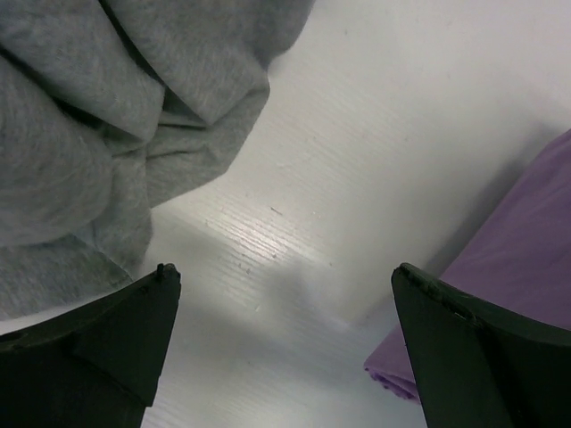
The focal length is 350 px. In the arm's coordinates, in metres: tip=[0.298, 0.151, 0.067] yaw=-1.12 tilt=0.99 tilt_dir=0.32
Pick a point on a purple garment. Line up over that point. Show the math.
Purple garment: at (514, 265)
Going straight down, the gripper lands at: (257, 268)
Error right in the image ≈ 0.128 m
Error up in the image ≈ 0.000 m
Image right, in the arm's axes = (cos(yaw), sin(yaw)) = (cos(-1.12), sin(-1.12)) = (0.436, -0.900)
Image up, in the arm's axes = (-sin(yaw), cos(yaw)) = (0.900, 0.436)
Move = error right × image right + error up × image up = 0.128 × (0.436, -0.900) + 0.000 × (0.900, 0.436) = (0.056, -0.115) m
New position = tip + move = (0.298, 0.151) + (0.056, -0.115) = (0.354, 0.036) m
Length of the move = √(0.056² + (-0.115)²) = 0.128 m
Already lined up (within 0.02 m)? 0.128 ≥ 0.02, so no
